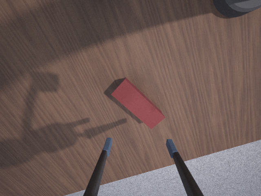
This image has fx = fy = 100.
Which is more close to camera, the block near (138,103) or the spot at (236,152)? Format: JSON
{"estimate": "block near (138,103)"}

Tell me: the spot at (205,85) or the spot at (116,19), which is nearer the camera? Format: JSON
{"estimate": "spot at (116,19)"}

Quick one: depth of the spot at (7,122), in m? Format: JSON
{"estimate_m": 0.225}

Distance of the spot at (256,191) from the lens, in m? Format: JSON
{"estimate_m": 1.478}

